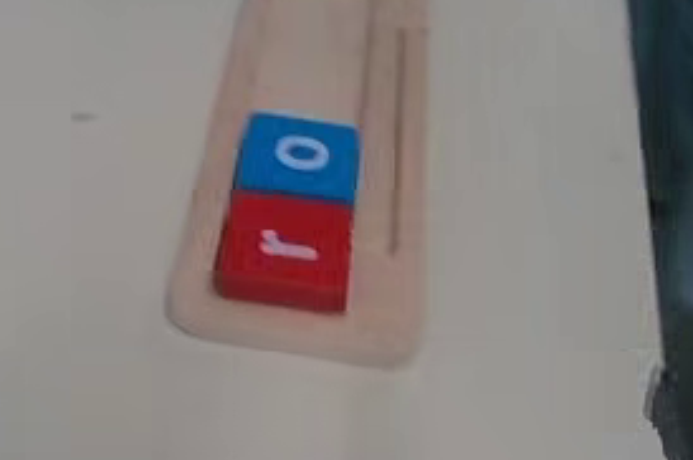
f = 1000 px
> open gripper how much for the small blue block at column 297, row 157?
0.029m.
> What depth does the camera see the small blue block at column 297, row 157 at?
0.245m.
